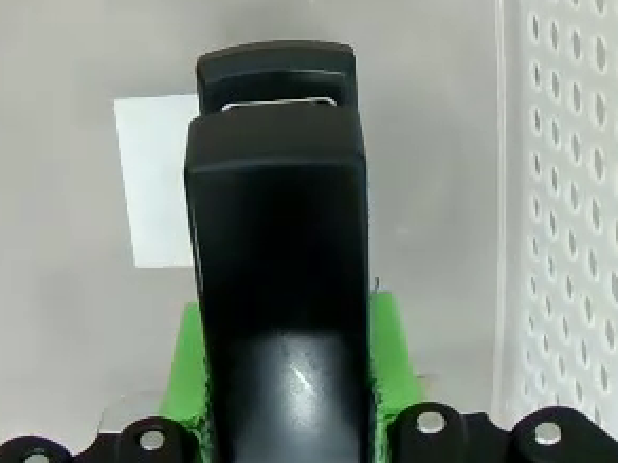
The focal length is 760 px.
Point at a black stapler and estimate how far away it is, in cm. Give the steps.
Position in the image: (280, 324)
Edge pixels: (202, 319), (371, 303)
Apparent size = √((371 − 202)² + (319 − 303)²) = 170 px
Real size ≈ 2.8 cm
Distance = focal length × real size / apparent size = 760 × 2.8 / 170 = 12.5 cm
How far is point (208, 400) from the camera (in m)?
0.124
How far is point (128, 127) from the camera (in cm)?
21.6
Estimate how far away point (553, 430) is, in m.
0.103
